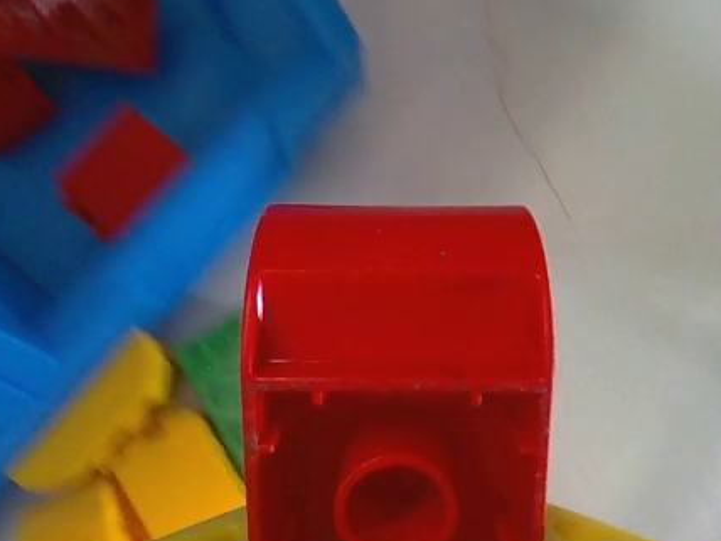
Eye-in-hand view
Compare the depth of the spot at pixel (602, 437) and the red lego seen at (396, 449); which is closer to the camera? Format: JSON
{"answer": "red lego seen at (396, 449)"}
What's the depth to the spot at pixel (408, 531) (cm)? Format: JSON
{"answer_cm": 7.1}
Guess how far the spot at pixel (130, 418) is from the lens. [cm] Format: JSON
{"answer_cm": 22.5}
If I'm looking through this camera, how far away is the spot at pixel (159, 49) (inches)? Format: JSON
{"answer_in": 11.2}
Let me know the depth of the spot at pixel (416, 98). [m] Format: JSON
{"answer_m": 0.278}
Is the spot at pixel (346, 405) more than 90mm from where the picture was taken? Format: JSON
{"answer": false}
